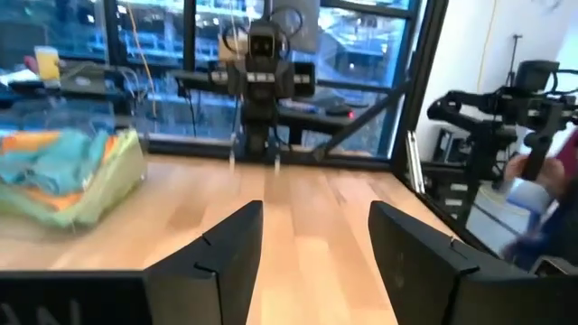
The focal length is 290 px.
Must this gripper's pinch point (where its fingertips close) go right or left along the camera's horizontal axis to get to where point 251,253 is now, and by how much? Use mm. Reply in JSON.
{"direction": "left", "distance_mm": 22}

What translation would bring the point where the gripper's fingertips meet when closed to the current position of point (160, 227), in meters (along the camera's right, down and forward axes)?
(-0.203, 0.071, 0.318)

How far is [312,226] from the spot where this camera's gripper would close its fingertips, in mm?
375

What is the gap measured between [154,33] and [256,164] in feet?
7.298

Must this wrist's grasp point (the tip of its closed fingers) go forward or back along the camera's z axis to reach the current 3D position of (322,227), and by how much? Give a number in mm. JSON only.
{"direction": "forward", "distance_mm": 363}

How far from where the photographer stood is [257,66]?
522 mm

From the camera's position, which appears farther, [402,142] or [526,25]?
[526,25]

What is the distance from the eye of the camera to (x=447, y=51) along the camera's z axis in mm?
2346

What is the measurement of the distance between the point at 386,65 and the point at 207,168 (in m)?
2.442

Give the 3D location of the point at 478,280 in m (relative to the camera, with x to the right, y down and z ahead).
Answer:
(0.035, 0.021, 0.054)

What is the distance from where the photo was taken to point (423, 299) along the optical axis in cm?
7.0

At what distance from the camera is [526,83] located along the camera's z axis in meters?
0.659

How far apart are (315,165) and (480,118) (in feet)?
1.562

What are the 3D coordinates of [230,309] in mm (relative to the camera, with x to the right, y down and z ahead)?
(-14, 34, 69)

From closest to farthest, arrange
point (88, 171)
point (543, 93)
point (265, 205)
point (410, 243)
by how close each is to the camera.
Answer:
point (410, 243), point (88, 171), point (265, 205), point (543, 93)

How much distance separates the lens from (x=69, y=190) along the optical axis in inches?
15.20

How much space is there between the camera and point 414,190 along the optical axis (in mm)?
661

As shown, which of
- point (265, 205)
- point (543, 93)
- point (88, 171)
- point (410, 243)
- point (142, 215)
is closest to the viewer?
point (410, 243)

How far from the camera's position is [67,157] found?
16.30 inches

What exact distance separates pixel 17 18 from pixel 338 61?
266.7 cm

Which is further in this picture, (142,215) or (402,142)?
(402,142)

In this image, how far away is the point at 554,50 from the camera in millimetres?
2402

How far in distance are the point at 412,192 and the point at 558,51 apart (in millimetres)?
2822

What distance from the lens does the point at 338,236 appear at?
0.454 metres

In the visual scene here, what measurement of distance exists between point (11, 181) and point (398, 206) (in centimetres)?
61.5

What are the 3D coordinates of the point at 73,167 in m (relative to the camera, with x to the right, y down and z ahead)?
(-0.305, 0.002, 0.405)

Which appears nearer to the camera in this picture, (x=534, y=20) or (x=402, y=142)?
(x=402, y=142)
